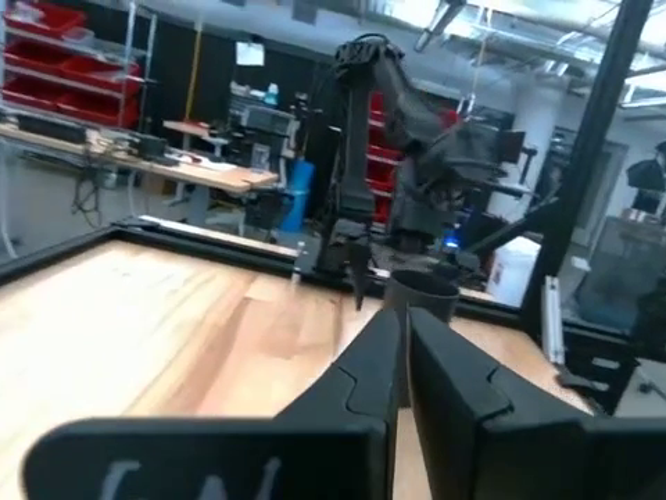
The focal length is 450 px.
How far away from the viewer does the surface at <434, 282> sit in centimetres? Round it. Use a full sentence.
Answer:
Measured from the camera, the surface at <434, 282> is 48 cm away.
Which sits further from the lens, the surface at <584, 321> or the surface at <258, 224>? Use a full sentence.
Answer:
Checking the surface at <258, 224> against the surface at <584, 321>, the farther from the camera turns out to be the surface at <258, 224>.
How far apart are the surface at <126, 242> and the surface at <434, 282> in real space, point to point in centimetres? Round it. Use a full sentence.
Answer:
From the surface at <126, 242> to the surface at <434, 282> it is 54 cm.
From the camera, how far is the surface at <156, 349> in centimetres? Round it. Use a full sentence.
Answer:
Looking through the camera, the surface at <156, 349> is about 48 cm away.
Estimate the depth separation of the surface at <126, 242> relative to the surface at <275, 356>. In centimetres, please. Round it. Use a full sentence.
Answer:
The depth of the surface at <126, 242> minus the depth of the surface at <275, 356> comes out to 25 cm.
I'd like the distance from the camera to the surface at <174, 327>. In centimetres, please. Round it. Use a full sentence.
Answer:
The estimated depth of the surface at <174, 327> from the camera is 53 cm.
